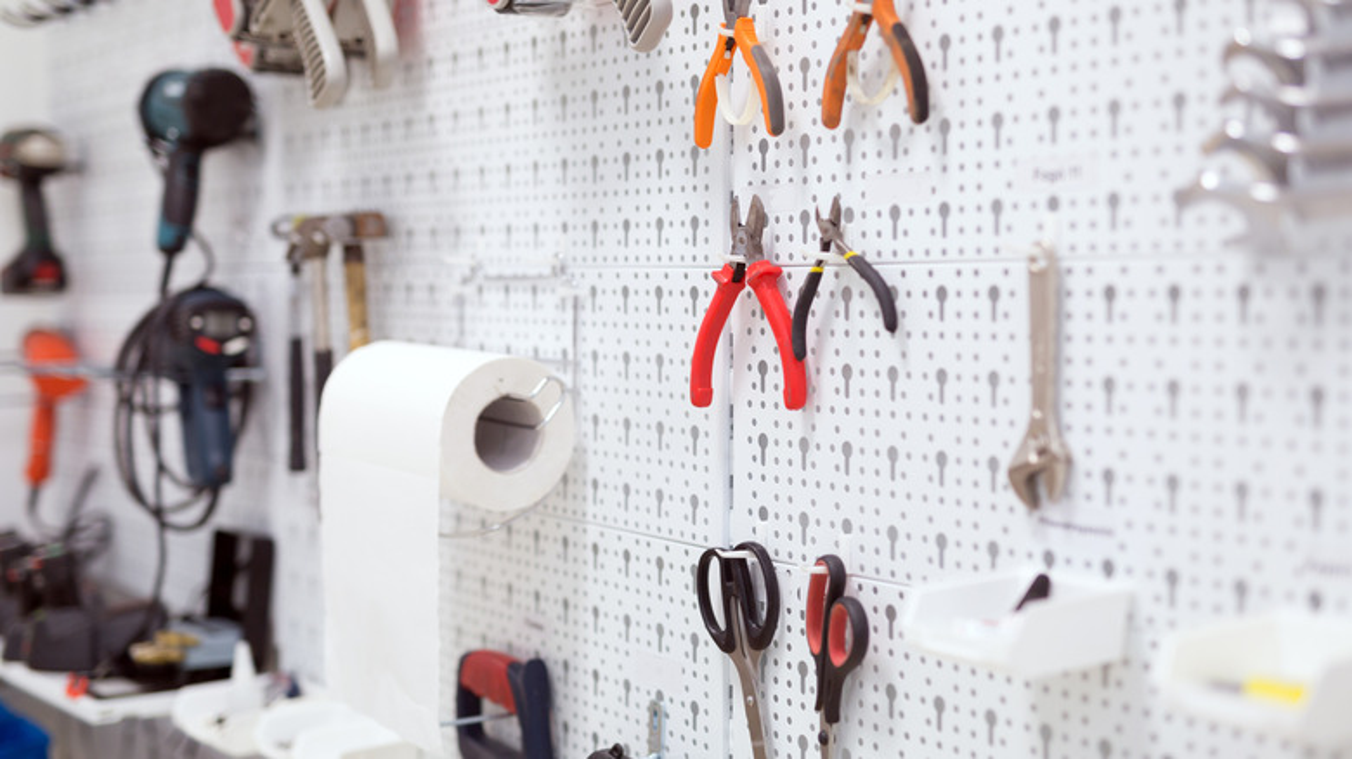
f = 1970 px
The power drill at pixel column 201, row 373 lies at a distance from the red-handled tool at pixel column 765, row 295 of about 92 centimetres.
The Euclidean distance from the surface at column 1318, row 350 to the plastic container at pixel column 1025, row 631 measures 28 centimetres.
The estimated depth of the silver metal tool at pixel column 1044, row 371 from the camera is 150 centimetres.
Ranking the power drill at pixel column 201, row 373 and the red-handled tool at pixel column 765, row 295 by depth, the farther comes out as the power drill.
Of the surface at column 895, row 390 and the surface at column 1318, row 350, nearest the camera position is the surface at column 1318, row 350.
